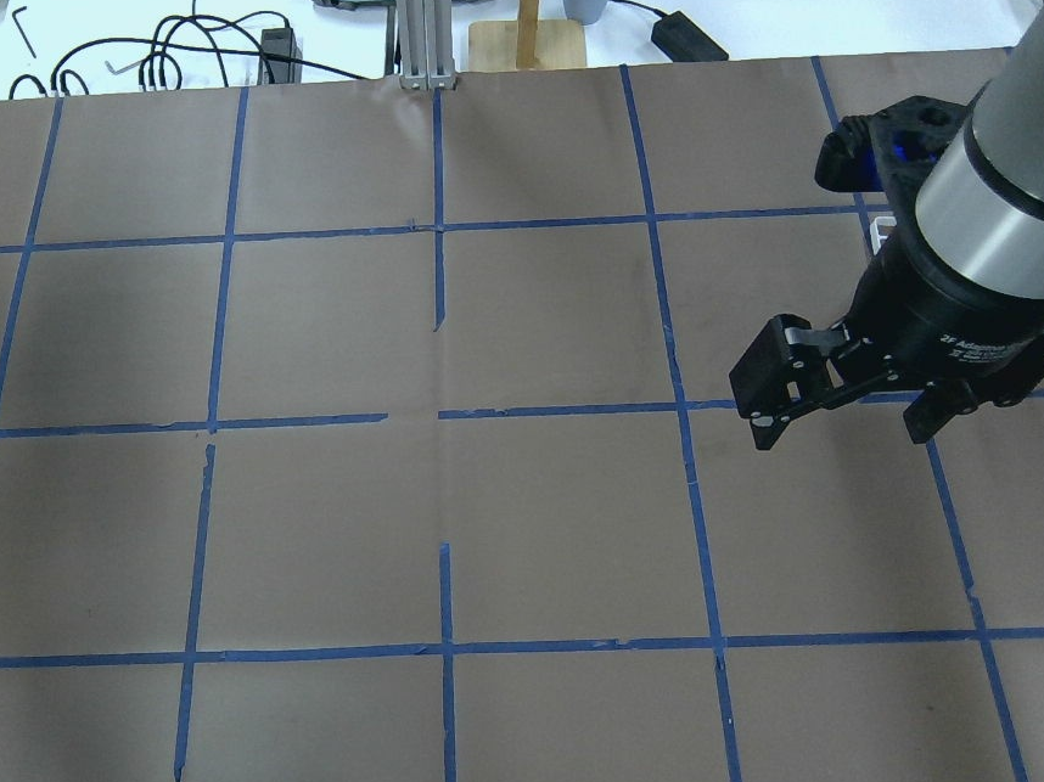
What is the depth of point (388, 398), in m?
0.90
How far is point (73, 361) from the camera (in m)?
0.94
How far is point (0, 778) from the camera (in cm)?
76.5
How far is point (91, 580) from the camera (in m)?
0.83
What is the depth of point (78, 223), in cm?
101.1
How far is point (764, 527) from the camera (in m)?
0.82
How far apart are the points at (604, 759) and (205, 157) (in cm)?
81.2
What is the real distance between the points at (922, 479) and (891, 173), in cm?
56.1
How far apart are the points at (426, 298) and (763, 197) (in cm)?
40.6
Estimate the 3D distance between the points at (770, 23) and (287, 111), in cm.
69.0
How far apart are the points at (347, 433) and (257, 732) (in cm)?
30.0
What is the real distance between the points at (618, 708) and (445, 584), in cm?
19.0
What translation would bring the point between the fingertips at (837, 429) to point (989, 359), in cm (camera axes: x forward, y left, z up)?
-13.4, -0.1, 3.1
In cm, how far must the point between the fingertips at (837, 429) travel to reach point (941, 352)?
13.8
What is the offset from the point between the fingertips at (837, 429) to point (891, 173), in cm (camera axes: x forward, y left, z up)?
-13.1, 4.0, 11.3
